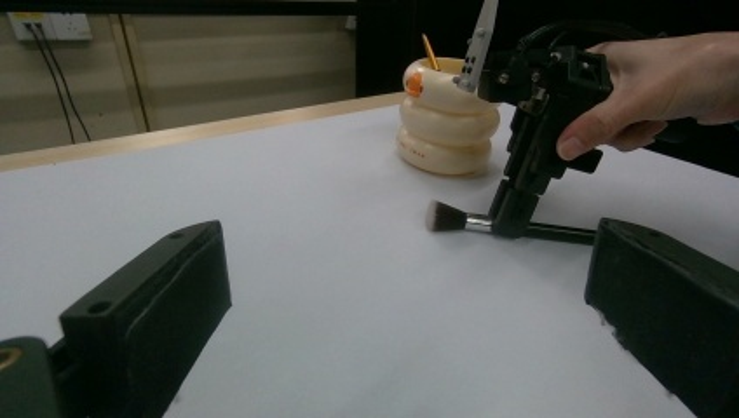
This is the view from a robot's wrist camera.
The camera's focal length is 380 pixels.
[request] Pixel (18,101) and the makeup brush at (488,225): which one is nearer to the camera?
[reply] the makeup brush at (488,225)
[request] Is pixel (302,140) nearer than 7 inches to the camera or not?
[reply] nope
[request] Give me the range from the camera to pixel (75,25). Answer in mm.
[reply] 1115 millimeters
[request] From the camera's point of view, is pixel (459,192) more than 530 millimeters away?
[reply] nope
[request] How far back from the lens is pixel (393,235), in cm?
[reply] 29.2 centimeters
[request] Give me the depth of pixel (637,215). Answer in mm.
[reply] 349 millimeters
